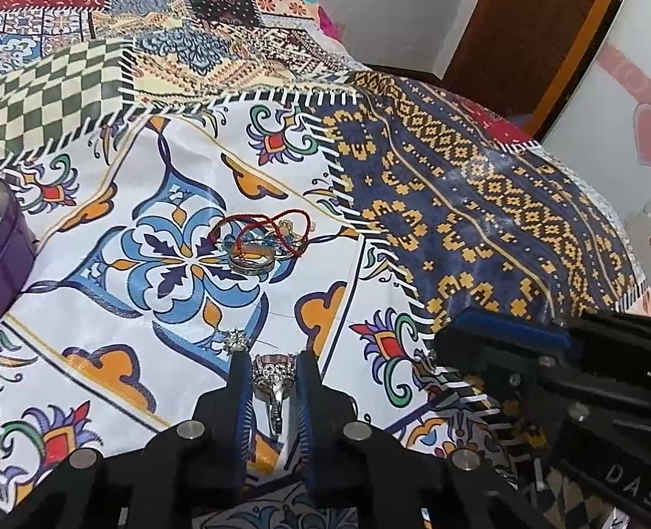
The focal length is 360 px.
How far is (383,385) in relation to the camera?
141 millimetres

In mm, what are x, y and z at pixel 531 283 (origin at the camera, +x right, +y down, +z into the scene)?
(106, 9, 159)

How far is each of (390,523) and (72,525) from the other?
5.9 centimetres

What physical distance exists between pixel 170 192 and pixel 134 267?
2.09 inches

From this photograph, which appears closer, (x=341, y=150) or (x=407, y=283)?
(x=407, y=283)

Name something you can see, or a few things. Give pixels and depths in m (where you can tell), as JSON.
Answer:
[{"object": "wooden door", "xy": [540, 6]}, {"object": "large silver ring", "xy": [273, 384]}, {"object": "bed", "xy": [477, 225], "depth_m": 0.199}, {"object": "bangle", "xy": [260, 251]}, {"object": "tiny sparkly stud", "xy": [237, 341], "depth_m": 0.134}]

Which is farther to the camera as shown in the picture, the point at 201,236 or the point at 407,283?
the point at 407,283

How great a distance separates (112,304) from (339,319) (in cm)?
9.6

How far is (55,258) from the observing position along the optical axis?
0.408 feet

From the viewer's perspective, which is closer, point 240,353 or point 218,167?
point 240,353

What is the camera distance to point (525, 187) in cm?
20.5

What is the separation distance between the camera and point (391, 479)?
2.48 inches

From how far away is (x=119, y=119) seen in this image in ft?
0.54

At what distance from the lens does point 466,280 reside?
18.3 cm

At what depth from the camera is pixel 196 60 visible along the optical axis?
23.4cm

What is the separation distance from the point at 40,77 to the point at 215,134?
15.1cm

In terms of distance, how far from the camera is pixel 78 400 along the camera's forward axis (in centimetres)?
9.6

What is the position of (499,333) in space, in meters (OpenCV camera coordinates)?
(0.066, 0.025, 0.121)
